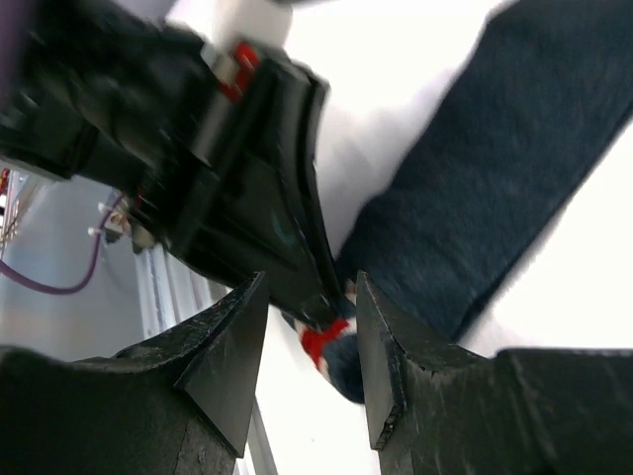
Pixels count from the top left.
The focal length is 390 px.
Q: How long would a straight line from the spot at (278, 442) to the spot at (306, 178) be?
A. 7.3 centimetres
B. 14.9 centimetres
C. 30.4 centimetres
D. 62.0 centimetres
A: B
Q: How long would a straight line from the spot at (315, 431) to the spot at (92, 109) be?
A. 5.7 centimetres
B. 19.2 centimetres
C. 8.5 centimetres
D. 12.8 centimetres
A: B
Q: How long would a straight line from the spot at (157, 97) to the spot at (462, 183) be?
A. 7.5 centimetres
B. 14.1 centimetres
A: B
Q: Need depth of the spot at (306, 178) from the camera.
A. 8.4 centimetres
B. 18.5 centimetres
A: B
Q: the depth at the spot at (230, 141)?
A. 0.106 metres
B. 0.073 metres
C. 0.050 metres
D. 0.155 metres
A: D
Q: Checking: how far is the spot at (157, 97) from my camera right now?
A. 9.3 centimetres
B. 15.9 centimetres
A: B
